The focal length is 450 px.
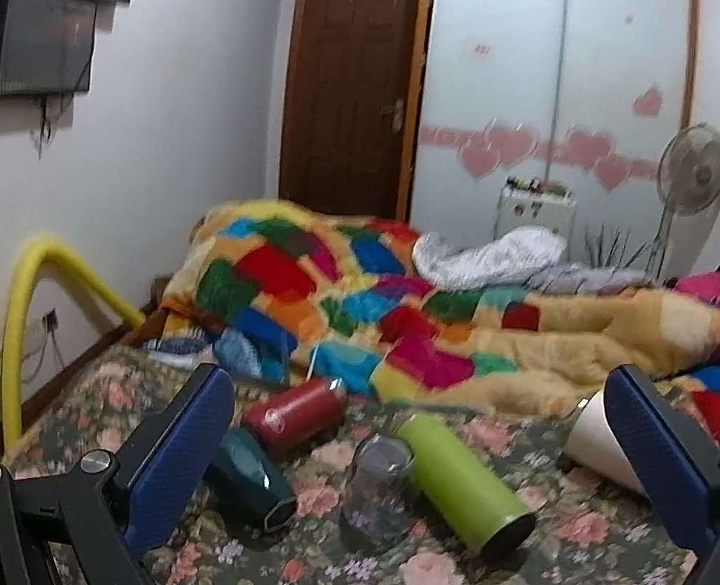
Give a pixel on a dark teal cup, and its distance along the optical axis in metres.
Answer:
[252,474], 0.384 metres

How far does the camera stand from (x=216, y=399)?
106 millimetres

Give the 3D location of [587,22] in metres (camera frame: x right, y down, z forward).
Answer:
(1.144, -1.381, 1.750)

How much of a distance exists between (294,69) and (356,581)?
9.724 ft

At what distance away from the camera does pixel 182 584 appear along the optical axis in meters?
0.310

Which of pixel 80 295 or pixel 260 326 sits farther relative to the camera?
pixel 80 295

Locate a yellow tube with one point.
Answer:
(22, 326)

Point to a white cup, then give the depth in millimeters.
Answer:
[591,438], 415 millimeters

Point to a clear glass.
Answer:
(375, 492)

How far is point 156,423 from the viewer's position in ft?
0.290

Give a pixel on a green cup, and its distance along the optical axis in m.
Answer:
(461, 481), 0.370 m

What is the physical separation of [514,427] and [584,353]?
351 mm

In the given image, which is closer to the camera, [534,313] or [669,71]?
[534,313]

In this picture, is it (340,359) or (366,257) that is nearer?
(340,359)

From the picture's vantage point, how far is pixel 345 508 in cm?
40.3

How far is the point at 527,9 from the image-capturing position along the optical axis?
5.922 feet

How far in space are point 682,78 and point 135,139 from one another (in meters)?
2.697

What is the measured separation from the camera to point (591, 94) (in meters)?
1.899

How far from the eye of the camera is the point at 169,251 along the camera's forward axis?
191.0 cm

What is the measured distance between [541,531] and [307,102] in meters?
2.881

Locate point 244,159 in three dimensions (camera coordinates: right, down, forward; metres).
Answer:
(-0.717, -0.786, 2.545)

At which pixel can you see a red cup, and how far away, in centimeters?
(292,412), 47.0 centimeters

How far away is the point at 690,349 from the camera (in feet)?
2.071
